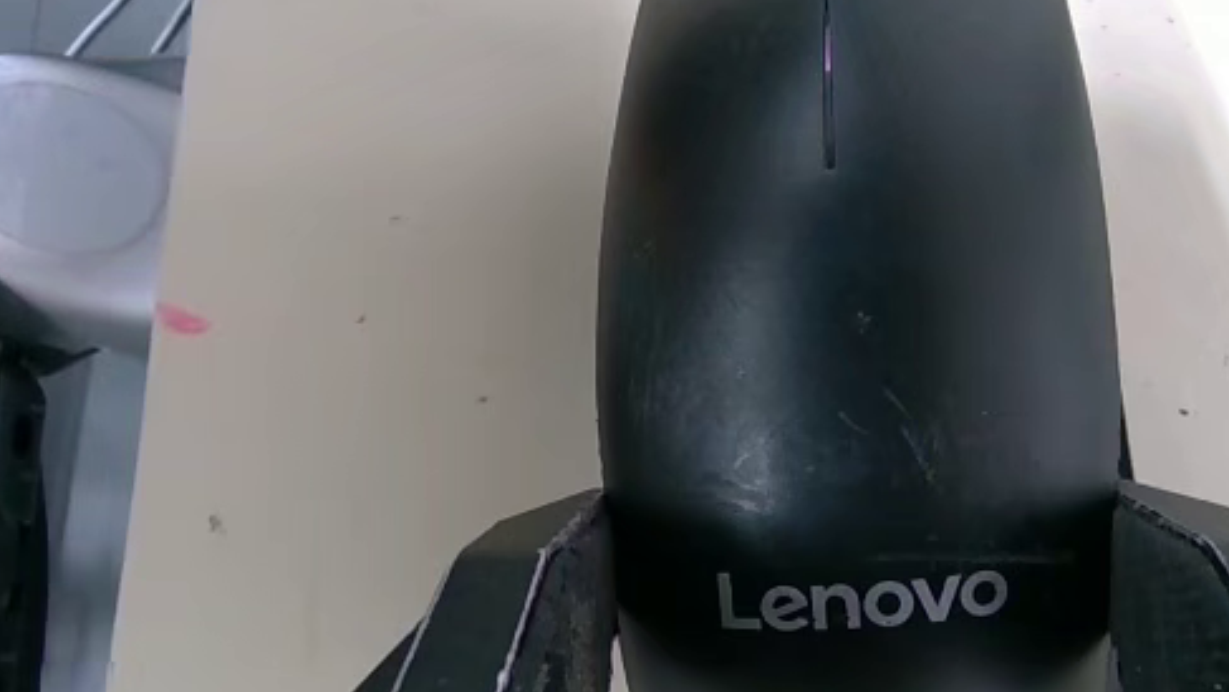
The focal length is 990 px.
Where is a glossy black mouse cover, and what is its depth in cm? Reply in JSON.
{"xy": [861, 402], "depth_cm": 8.7}
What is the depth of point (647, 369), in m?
0.096
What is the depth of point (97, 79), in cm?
32.9
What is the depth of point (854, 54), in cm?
9.5
